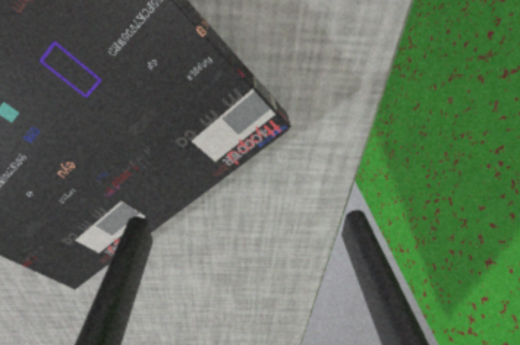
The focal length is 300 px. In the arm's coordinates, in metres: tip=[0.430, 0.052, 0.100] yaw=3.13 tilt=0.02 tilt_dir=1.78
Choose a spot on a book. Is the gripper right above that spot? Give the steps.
Book: at (46, 78)
Where the gripper would land: (245, 163)
Gap right in the image ≈ -0.059 m
Gap up in the image ≈ 0.042 m
Image right, in the arm's axes = (cos(yaw), sin(yaw)) = (cos(3.13), sin(3.13)) = (-1.000, 0.012)
Image up, in the arm's axes = (-sin(yaw), cos(yaw)) = (-0.012, -1.000)
Move = gap right × image right + gap up × image up = -0.059 × (-1.000, 0.012) + 0.042 × (-0.012, -1.000) = (0.058, -0.043) m
Goal = tip + move = (0.430, 0.052) + (0.058, -0.043) = (0.488, 0.009) m
Length of the move = √(0.058² + (-0.043)²) = 0.072 m
Lined up (within 0.02 m)? 0.072 ≥ 0.02, so no
